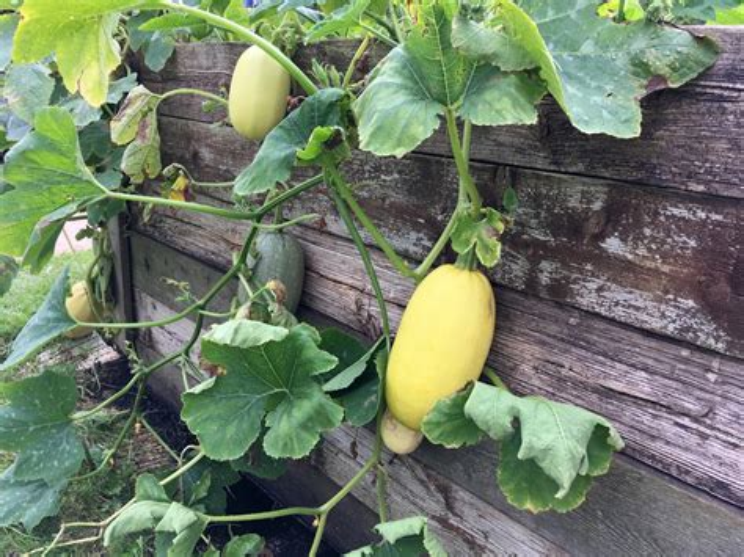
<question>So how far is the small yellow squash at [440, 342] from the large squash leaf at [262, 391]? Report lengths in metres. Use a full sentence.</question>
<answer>A straight line from the small yellow squash at [440, 342] to the large squash leaf at [262, 391] would be 0.28 m long.</answer>
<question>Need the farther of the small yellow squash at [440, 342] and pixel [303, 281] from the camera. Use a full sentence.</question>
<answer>Out of the small yellow squash at [440, 342] and pixel [303, 281], the one further from the camera is pixel [303, 281].</answer>
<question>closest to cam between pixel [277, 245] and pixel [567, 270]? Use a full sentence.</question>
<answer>Between pixel [277, 245] and pixel [567, 270], the lens is nearest to pixel [567, 270].</answer>
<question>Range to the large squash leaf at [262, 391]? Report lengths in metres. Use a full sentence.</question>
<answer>The camera sees the large squash leaf at [262, 391] at a depth of 1.52 m.</answer>
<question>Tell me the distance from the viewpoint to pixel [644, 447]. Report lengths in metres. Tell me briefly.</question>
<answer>The z-distance from the camera to pixel [644, 447] is 1.34 m.</answer>
